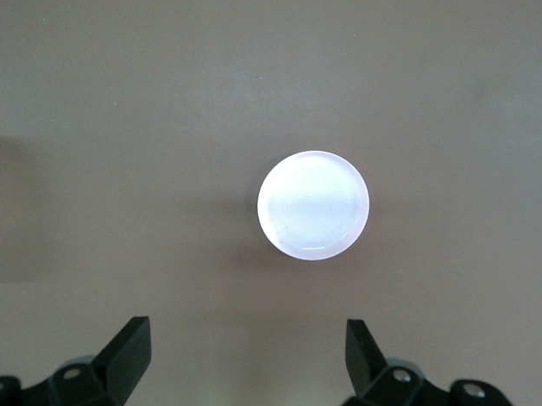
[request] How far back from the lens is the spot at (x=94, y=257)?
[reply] The spot at (x=94, y=257) sits about 588 millimeters away.
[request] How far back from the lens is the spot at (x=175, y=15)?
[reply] The spot at (x=175, y=15) sits about 525 millimeters away.
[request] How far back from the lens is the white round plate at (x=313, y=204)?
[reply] The white round plate at (x=313, y=204) sits about 564 millimeters away.
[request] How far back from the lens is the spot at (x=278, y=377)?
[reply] The spot at (x=278, y=377) sits about 623 millimeters away.
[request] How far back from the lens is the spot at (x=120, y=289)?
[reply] The spot at (x=120, y=289) sits about 597 millimeters away.
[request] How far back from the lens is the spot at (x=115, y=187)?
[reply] The spot at (x=115, y=187) sits about 569 millimeters away.
